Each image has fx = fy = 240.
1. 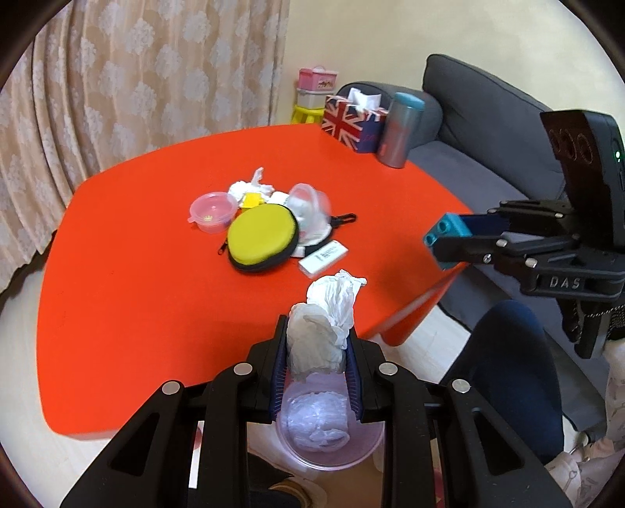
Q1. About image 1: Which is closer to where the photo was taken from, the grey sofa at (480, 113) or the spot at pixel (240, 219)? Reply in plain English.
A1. The spot at pixel (240, 219) sits closer.

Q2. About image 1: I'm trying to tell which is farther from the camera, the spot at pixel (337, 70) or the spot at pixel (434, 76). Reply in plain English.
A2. The spot at pixel (337, 70) is further.

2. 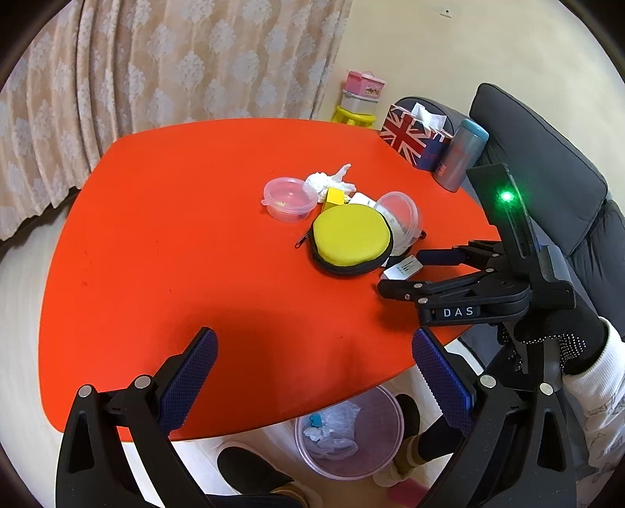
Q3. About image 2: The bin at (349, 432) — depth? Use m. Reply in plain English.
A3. It's about 0.493 metres away.

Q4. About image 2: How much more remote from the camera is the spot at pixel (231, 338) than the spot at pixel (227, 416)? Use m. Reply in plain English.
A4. 0.036 metres more distance.

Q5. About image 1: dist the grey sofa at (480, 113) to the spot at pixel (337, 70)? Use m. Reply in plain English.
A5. About 1.042 metres, straight-line.

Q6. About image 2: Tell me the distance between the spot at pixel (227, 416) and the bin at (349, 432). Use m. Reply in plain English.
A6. I get 0.507 metres.

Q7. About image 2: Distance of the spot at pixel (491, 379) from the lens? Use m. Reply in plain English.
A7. 0.063 metres or so.

